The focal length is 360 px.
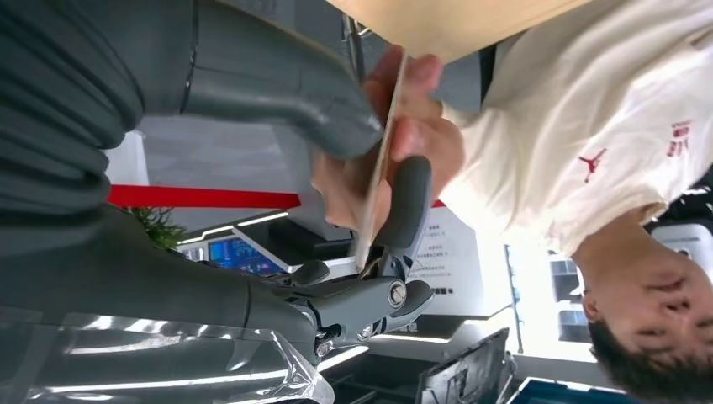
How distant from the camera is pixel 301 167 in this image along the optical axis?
3.652 feet

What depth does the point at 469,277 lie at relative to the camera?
5.267 metres

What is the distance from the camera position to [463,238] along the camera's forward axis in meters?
5.303

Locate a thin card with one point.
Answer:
[377, 181]

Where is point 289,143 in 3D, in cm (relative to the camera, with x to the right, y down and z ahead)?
(-20.9, -19.9, 115.2)

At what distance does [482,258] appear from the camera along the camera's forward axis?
520.4 cm

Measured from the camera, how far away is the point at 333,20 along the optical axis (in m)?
1.248

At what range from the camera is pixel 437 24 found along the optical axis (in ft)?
1.484

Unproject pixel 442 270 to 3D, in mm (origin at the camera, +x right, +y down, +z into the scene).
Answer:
(1304, 960, 5412)

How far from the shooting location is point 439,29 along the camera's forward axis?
0.461 metres

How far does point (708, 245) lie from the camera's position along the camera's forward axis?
50.47 inches
